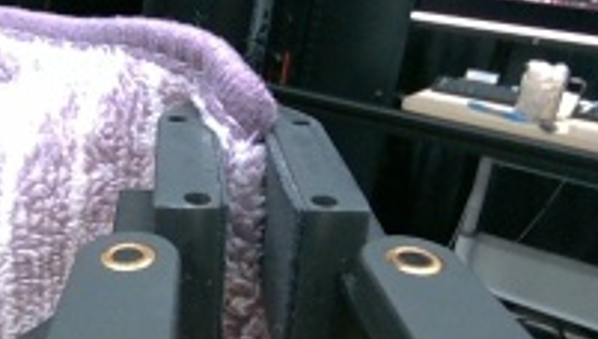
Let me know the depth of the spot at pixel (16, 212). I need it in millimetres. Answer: 120mm
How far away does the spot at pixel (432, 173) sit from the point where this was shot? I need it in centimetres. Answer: 207.3cm
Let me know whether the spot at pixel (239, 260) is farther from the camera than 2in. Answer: yes
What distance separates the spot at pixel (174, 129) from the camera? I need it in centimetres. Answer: 9.8cm
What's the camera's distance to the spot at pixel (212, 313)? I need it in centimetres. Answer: 8.1cm
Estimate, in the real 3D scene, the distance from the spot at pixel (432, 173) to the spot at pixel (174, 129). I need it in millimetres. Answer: 2017mm
